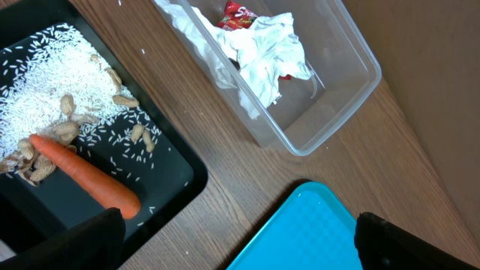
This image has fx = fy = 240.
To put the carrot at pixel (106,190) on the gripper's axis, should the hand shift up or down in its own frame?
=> In the gripper's own frame, pointing straight at the carrot at pixel (106,190) requires the gripper to move down.
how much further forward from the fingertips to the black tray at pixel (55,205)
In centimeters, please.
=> Around 13.5 cm forward.
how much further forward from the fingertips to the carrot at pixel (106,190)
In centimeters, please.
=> Around 13.9 cm forward.
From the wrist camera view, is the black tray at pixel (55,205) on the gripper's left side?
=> Yes
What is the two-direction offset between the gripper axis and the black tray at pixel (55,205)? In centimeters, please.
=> Shift 20.5 cm to the left and 11.5 cm down.
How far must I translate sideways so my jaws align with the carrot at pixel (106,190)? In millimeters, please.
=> It's 146 mm to the left.
